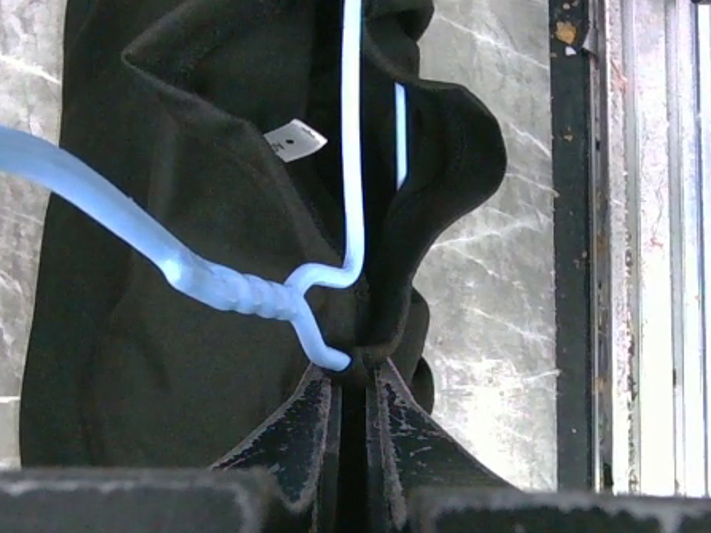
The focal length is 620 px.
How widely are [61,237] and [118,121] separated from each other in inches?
2.67

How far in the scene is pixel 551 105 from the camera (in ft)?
1.245

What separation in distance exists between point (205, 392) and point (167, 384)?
0.020 metres

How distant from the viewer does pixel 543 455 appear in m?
0.361

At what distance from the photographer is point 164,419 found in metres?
0.312

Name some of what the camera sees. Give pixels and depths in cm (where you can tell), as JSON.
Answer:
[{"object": "light-blue wire hanger", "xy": [353, 108]}, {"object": "metal rail", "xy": [652, 220], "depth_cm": 38.1}]

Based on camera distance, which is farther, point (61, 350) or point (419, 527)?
point (61, 350)

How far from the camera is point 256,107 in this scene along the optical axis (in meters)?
0.207

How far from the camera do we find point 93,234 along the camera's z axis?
1.058ft

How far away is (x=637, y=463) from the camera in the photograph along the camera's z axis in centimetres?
37.0

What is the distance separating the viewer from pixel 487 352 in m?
0.362

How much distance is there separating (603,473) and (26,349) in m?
0.340

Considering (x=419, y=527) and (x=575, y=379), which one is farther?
(x=575, y=379)

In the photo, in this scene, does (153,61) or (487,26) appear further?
(487,26)

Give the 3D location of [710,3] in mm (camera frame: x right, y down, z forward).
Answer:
(221, -164, 387)

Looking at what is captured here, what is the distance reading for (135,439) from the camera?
0.314 meters

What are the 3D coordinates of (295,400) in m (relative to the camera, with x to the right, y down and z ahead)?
(-0.011, 0.023, 0.109)

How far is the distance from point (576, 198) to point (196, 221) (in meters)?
0.238
